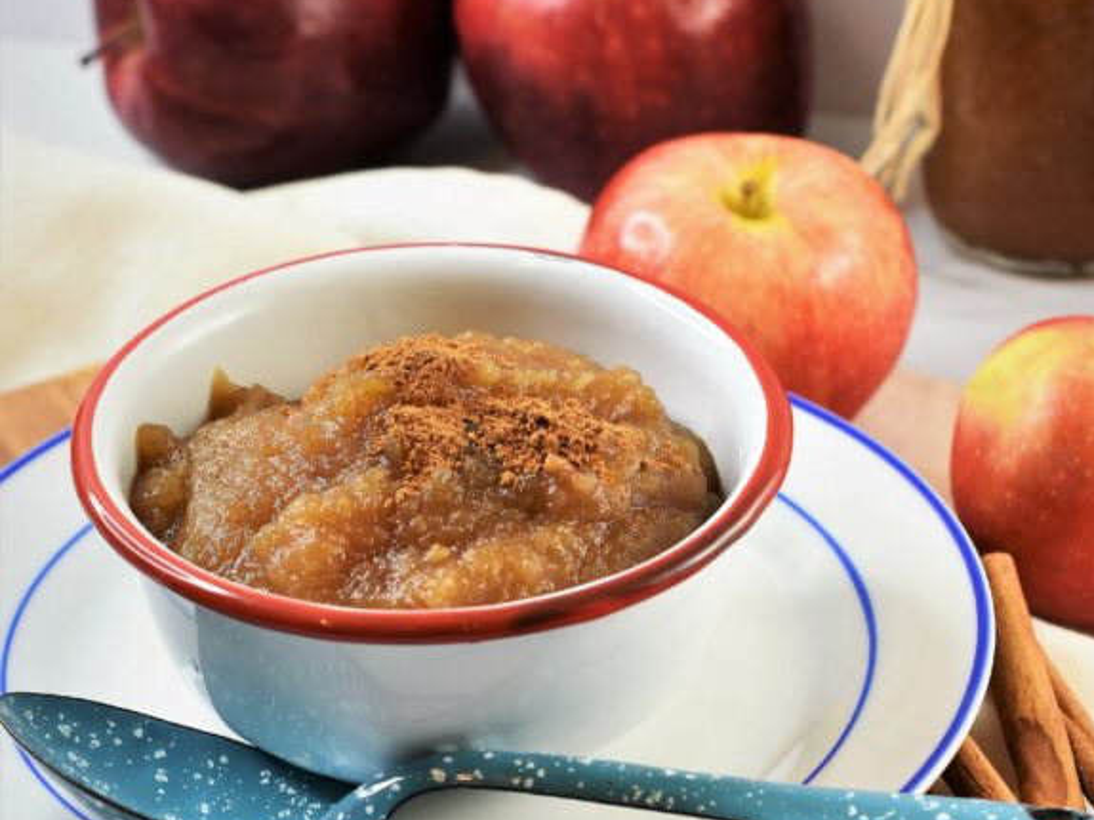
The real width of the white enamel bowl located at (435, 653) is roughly 0.120 metres.
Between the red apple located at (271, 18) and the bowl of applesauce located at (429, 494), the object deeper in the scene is the red apple.
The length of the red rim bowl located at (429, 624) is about 0.118 metres.
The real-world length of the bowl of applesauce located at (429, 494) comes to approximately 0.126 metres.
